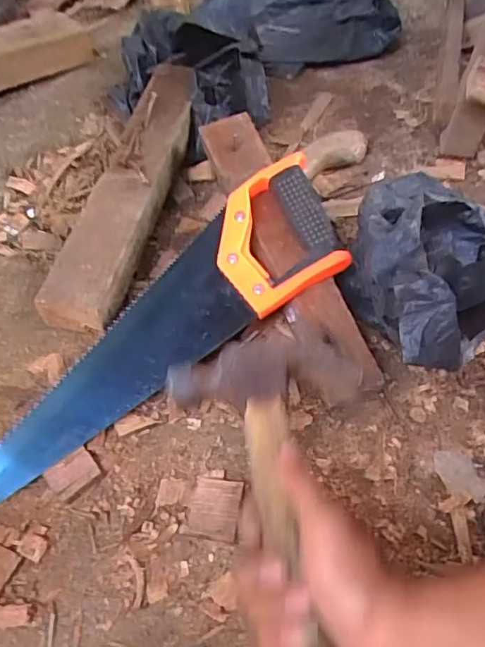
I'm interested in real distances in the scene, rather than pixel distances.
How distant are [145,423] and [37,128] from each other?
39.4cm

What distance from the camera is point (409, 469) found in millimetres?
443

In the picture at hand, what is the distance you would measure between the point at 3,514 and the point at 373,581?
31.0 cm

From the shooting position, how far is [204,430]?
0.462m

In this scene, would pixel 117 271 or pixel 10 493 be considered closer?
pixel 10 493

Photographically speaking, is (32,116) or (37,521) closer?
(37,521)

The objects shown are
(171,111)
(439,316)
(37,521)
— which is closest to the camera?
(439,316)

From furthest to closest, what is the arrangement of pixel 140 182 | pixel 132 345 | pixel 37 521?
pixel 140 182, pixel 132 345, pixel 37 521

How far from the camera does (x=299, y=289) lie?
48.7 centimetres

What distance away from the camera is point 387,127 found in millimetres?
686

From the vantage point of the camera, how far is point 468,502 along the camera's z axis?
421 millimetres

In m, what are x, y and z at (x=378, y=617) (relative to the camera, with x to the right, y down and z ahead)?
(0.065, 0.140, 0.240)

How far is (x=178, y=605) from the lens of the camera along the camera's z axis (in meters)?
0.385

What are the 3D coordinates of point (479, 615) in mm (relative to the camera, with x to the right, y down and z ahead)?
(116, 143, 243)

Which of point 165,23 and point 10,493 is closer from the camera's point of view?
point 10,493

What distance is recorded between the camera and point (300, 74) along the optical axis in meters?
0.715

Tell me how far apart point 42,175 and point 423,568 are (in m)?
0.564

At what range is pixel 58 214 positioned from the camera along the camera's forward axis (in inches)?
24.29

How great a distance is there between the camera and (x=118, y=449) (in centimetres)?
45.3

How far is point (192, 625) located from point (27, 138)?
55.0cm

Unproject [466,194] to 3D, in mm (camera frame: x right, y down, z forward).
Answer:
(260, -147, 629)

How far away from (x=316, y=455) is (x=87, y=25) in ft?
2.169

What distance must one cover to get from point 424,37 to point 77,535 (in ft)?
2.519
